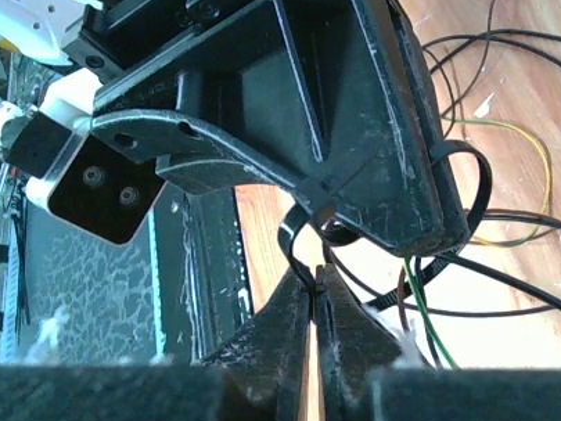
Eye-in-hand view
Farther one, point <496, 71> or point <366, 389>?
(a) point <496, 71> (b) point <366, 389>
(a)
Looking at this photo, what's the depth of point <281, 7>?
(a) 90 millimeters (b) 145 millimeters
(b)
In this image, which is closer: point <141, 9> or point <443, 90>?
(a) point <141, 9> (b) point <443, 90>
(a)
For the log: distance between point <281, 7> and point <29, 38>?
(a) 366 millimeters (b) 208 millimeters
(a)
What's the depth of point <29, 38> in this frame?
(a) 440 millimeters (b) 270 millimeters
(a)
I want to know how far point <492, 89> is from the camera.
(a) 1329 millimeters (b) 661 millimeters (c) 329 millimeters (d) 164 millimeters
(c)
